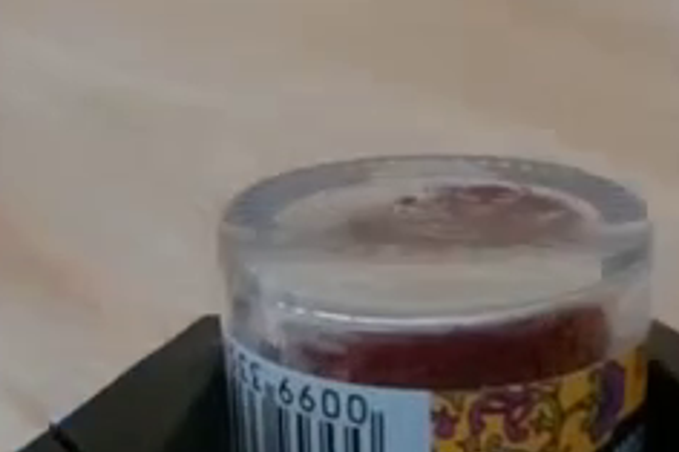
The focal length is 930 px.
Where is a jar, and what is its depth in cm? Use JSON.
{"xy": [435, 321], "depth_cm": 7.4}
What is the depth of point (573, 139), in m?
0.185
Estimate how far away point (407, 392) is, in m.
0.074
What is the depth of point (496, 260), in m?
0.079
